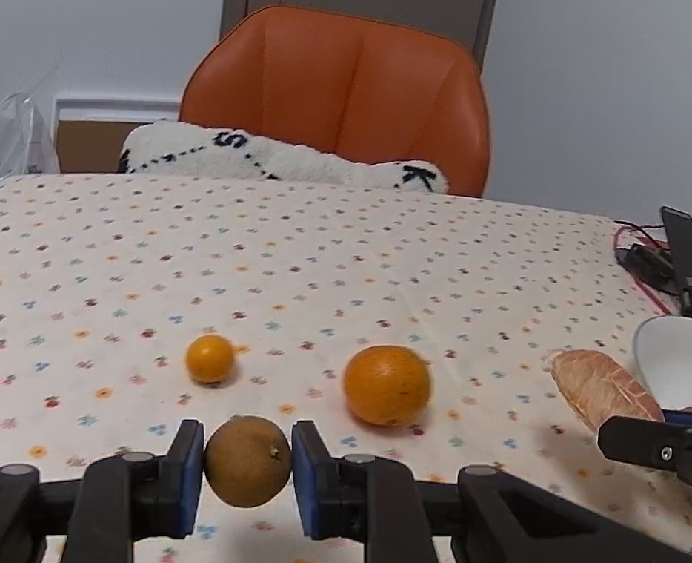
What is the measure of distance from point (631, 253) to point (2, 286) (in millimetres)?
592

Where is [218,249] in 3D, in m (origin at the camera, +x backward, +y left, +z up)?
(-0.387, 0.090, 0.023)

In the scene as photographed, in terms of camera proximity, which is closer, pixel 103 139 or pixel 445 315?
pixel 445 315

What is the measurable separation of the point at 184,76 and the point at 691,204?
1.433 meters

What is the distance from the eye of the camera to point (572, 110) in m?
1.385

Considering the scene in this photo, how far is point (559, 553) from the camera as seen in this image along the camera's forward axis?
0.066 metres

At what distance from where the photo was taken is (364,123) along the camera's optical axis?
0.856m

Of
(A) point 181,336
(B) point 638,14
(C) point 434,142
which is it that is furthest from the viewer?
(B) point 638,14

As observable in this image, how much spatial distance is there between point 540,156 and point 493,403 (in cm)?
139.3

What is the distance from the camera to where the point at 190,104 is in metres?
0.798

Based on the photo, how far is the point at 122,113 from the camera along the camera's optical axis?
152.8 centimetres

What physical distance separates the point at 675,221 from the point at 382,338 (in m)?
0.381

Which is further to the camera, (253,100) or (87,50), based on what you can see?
(87,50)

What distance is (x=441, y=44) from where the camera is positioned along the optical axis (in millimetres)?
818

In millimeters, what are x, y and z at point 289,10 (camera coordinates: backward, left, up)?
(-845, 80, 455)

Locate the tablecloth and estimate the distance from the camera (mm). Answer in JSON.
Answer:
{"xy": [330, 268], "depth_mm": 398}

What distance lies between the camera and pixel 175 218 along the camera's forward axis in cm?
41.8

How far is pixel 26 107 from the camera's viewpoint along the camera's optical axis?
128.0 centimetres
